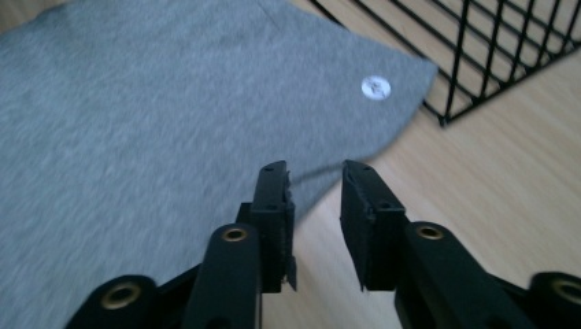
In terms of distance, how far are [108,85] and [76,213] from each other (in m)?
0.082

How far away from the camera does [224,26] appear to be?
21.6cm

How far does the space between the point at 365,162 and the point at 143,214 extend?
0.116 metres

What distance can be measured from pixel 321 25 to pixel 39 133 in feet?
0.634

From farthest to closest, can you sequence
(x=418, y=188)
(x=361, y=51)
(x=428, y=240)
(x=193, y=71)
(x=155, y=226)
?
1. (x=361, y=51)
2. (x=193, y=71)
3. (x=418, y=188)
4. (x=155, y=226)
5. (x=428, y=240)

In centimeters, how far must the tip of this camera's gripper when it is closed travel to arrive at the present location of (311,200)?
3.9

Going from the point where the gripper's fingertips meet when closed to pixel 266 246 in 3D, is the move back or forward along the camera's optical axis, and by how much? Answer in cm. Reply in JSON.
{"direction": "back", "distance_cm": 3.8}

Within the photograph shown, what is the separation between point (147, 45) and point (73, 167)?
97 millimetres

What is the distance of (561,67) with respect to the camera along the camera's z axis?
220mm

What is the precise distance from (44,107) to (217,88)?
9.7 cm

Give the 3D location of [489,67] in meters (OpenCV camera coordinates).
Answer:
(0.141, -0.068, 0.208)

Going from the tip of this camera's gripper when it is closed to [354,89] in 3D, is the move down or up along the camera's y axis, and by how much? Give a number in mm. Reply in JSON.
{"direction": "up", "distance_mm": 55}

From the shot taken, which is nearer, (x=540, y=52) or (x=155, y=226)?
(x=155, y=226)

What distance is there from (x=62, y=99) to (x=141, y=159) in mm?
67

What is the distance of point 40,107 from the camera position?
6.59 inches

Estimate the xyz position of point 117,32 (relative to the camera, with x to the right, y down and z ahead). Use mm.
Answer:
(-119, -91, 204)

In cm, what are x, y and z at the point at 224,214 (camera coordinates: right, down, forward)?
(-3.2, 2.4, 14.3)

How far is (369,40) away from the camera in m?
0.220

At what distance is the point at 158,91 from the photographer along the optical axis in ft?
0.590

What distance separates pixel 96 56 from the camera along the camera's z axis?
0.191 meters

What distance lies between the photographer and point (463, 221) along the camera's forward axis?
0.151 meters

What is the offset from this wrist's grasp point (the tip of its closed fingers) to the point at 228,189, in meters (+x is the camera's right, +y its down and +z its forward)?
(-0.040, 0.006, 0.037)

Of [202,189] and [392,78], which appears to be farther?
[392,78]

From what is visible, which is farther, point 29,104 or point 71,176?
point 29,104

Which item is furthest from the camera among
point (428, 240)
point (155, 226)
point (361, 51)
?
point (361, 51)

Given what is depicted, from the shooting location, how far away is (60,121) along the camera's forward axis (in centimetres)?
16.4

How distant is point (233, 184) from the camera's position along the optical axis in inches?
5.95
